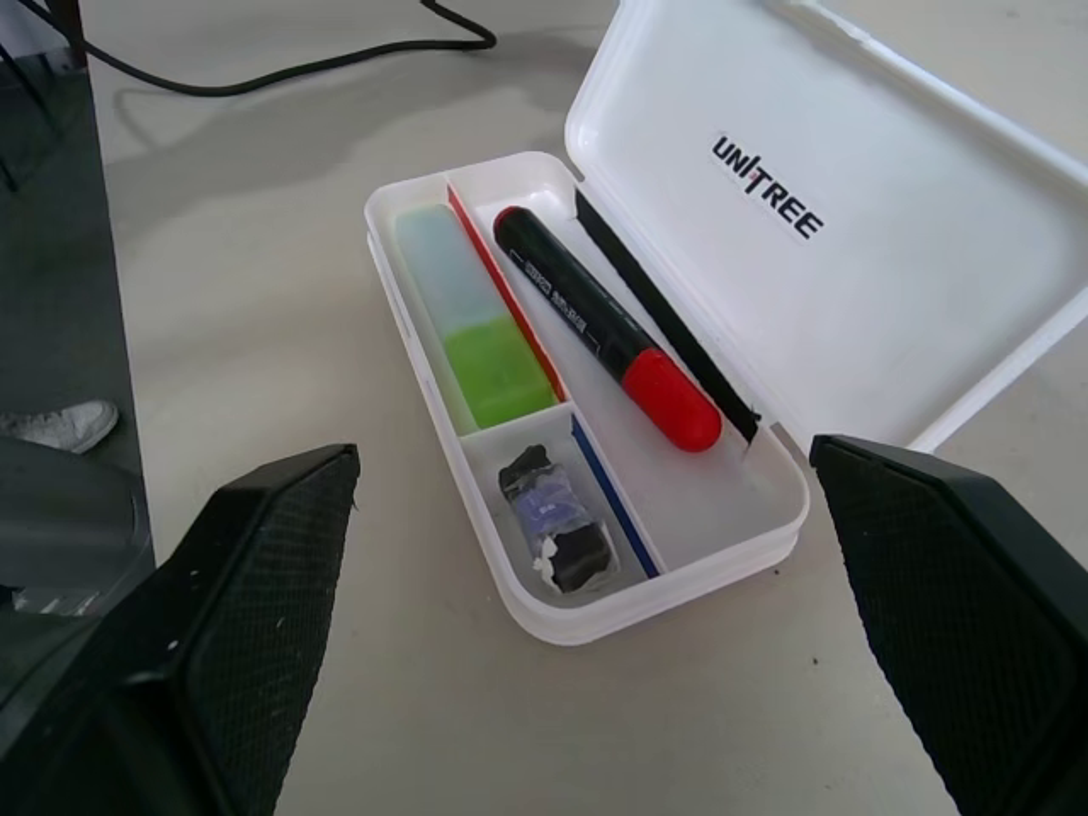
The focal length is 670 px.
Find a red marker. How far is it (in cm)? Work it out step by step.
Position in the image: (609, 332)
Endpoints: (588, 346), (625, 311)
Size in pixels = sqrt((625 - 588)^2 + (346 - 311)^2) = 51 px
True size ≈ 1.7 cm
Distance from the camera = focal length * true size / size in pixels = 670 * 1.7 / 51 = 22.3 cm
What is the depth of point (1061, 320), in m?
0.140
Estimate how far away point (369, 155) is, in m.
0.324
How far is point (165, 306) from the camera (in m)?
0.261
